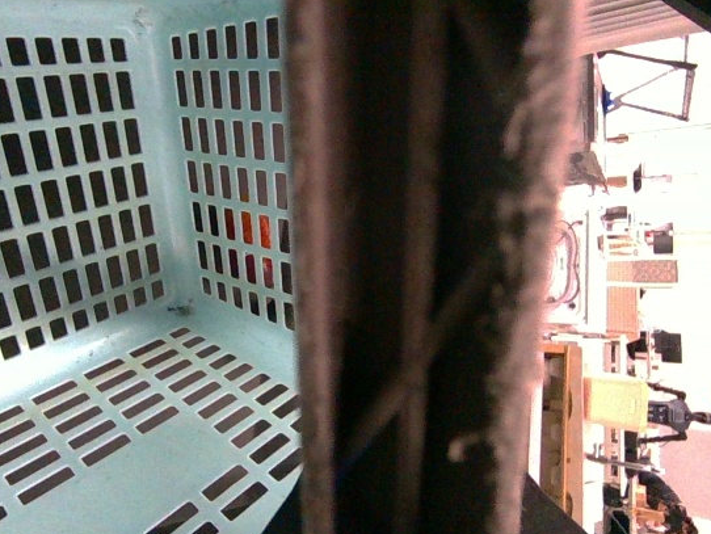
What distance is point <253, 427> from the camera at? Reply in plain English.
Roughly 28.3 centimetres.
Work out how much farther point <198, 137> lies from the camera than point <251, 4> does. Reply in plain English.
Point <198, 137> is farther by 5.5 centimetres.
Of point <122, 273> and point <689, 513>, which one is farther from the camera? Reply in plain English.
point <122, 273>
What's the distance from my viewpoint to point <100, 152>? Reply in plain English.
Roughly 30.2 centimetres.
